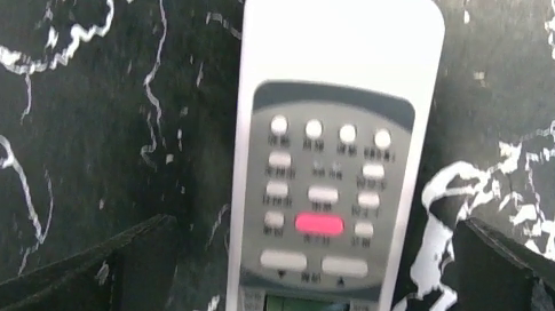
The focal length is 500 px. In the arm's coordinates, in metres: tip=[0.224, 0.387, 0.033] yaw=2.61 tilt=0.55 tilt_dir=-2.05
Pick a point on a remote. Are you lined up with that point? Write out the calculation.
Remote: at (340, 33)
Going straight down, the gripper lands at: (313, 228)
Gap right in the picture ≈ 0.008 m
Gap up in the picture ≈ 0.057 m
Picture right, in the arm's axes = (cos(yaw), sin(yaw)) = (cos(2.61), sin(2.61)) = (-0.862, 0.507)
Picture up, in the arm's axes = (-sin(yaw), cos(yaw)) = (-0.507, -0.862)
Move = gap right × picture right + gap up × picture up = 0.008 × (-0.862, 0.507) + 0.057 × (-0.507, -0.862) = (-0.036, -0.045) m
Goal = tip + move = (0.224, 0.387) + (-0.036, -0.045) = (0.188, 0.342) m
Distance to move = √((-0.036)² + (-0.045)²) = 0.058 m
Lined up (within 0.02 m)? 0.058 ≥ 0.02, so no
